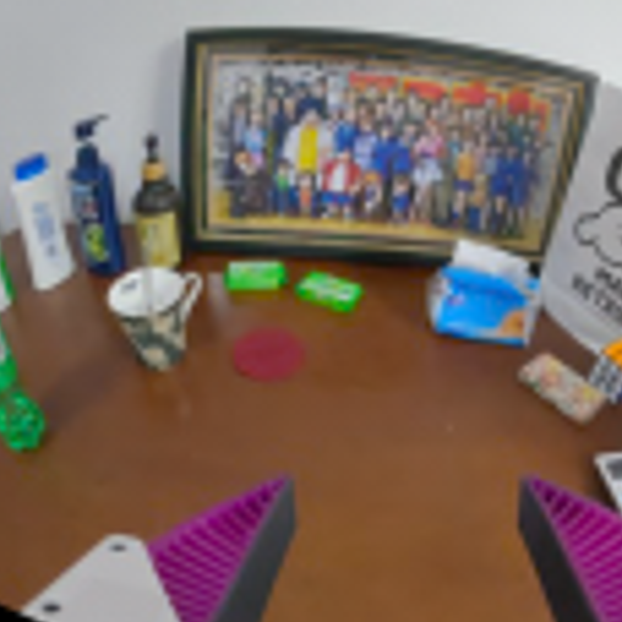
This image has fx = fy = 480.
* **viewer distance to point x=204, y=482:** 44.5 cm
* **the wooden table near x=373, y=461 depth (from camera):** 46.6 cm
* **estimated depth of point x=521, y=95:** 60.9 cm
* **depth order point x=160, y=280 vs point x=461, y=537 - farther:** point x=160, y=280
